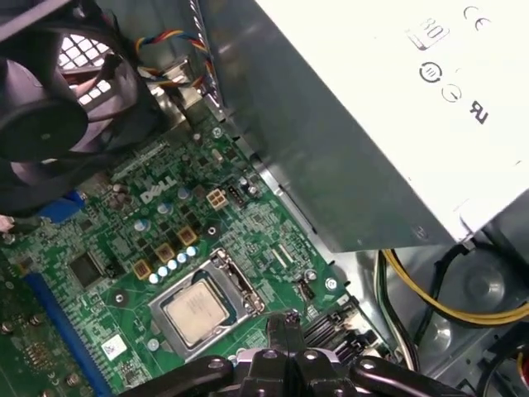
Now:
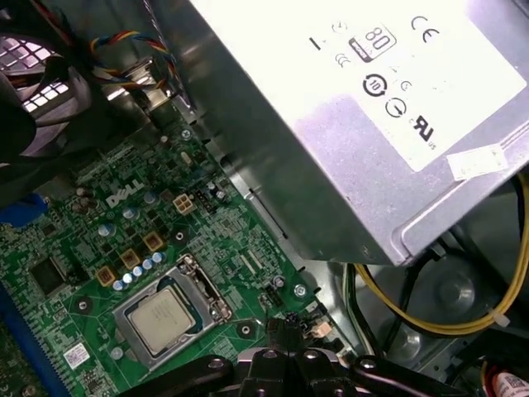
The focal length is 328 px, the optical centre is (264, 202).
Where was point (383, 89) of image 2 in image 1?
[439, 76]
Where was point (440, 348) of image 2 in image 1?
[473, 341]
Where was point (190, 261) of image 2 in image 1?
[223, 255]
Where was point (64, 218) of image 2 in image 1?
[101, 214]
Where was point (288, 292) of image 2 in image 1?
[319, 285]
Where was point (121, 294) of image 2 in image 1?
[155, 288]
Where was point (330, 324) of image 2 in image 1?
[361, 317]
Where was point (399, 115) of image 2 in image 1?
[455, 100]
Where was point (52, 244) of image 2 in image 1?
[89, 239]
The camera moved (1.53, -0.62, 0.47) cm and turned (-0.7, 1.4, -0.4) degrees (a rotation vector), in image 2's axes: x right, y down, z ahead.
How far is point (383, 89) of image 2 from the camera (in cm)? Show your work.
In image 1: (439, 76)
Lens distortion: small
With the camera's turn undone = (439, 76) rotated by (0.7, -1.4, 0.4) degrees = (431, 74)
Parallax in x = 431 - 383 = 48 px
Pixels from centre = 431 - 264 = 167 px
Depth = (focal length * move right - pixels from centre * move ahead) / parallax = (328 * 1.53 - 167 * 0.47) / 48 = (501.84 - 78.49) / 48 = 423.35 / 48 = 8.8 cm
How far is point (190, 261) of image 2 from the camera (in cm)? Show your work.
In image 1: (223, 255)
Lens distortion: small
With the camera's turn undone = (223, 255) rotated by (0.7, -1.4, 0.4) degrees = (215, 251)
Parallax in x = 215 - 190 = 25 px
Pixels from centre = 215 - 264 = -49 px
Depth = (focal length * move right - pixels from centre * move ahead) / parallax = (328 * 1.53 - (-49) * 0.47) / 25 = (501.84 - (-23.03)) / 25 = 524.87 / 25 = 21.0 cm
